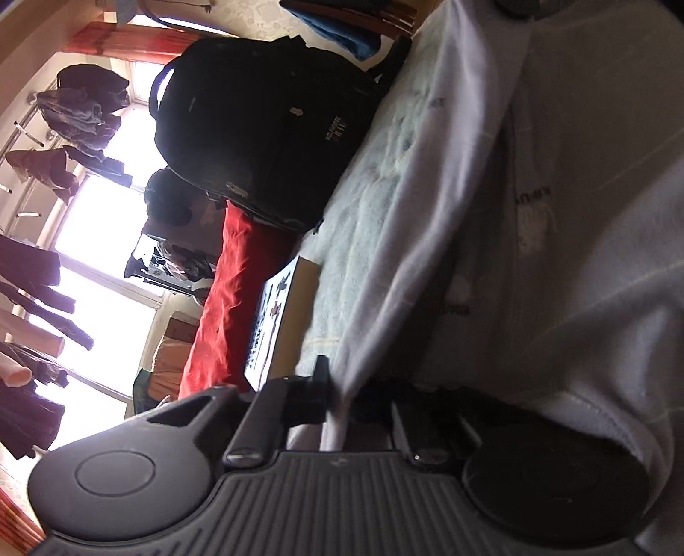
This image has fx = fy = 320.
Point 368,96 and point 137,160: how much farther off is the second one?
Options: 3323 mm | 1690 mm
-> 1690 mm
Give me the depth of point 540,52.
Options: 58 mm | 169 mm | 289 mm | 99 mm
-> 99 mm
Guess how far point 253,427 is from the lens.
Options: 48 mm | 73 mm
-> 73 mm
